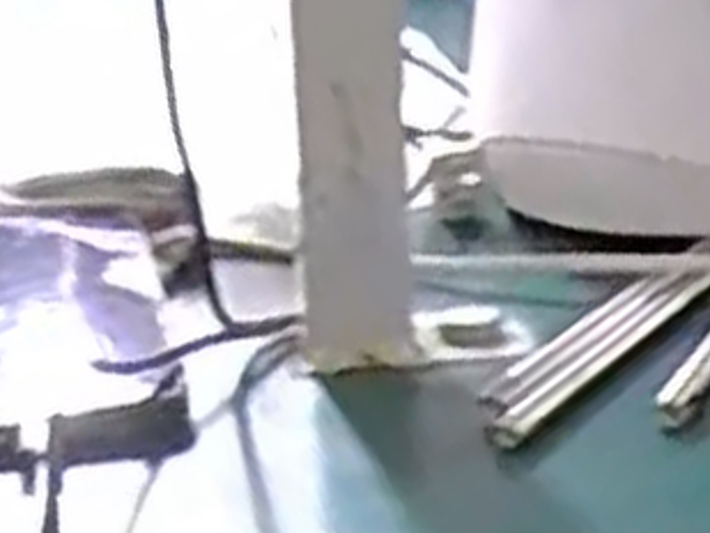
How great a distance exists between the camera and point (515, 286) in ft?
1.77

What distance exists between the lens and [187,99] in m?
1.03

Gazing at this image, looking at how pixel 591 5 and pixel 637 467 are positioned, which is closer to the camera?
pixel 637 467

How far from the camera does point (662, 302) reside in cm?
52.4

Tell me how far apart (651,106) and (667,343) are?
3.79 inches

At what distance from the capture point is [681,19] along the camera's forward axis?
1.774ft

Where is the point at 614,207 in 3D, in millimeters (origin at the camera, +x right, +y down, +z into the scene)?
(86, -20, 593)

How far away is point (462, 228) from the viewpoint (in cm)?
62.9

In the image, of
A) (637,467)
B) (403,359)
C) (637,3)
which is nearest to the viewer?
(637,467)

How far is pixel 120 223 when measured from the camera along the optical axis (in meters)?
0.59

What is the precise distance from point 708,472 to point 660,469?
0.01 m

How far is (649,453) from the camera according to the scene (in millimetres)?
439

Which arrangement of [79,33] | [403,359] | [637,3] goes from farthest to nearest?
[79,33] → [637,3] → [403,359]

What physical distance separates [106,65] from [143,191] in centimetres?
45.7

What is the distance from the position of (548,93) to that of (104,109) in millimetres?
552

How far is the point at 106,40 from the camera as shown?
1008mm

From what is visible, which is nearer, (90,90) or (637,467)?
(637,467)

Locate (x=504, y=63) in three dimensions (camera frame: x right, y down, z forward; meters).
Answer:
(0.049, -0.067, 0.585)

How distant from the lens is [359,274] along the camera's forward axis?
19.17 inches

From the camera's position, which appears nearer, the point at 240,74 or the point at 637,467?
the point at 637,467

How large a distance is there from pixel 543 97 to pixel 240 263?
0.11m

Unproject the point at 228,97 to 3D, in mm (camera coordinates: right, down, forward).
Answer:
(-74, -99, 1054)

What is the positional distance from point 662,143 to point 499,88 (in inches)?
2.54
